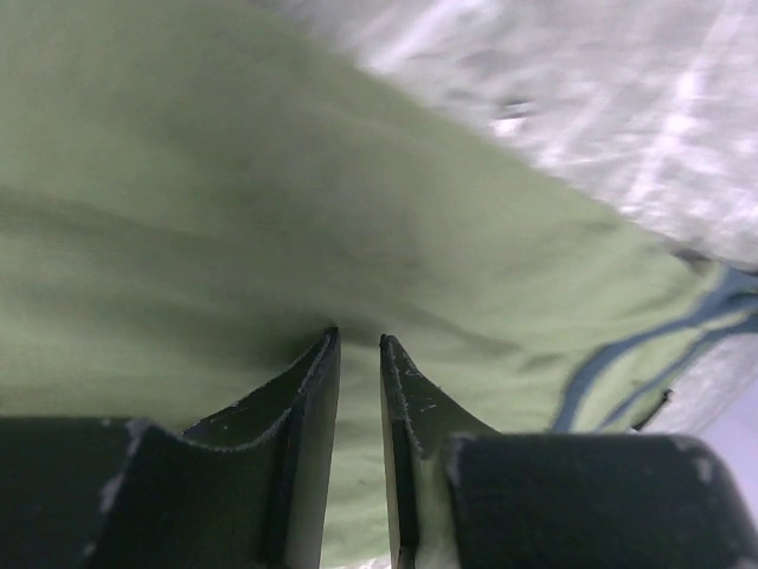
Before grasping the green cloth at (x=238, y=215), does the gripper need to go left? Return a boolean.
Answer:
true
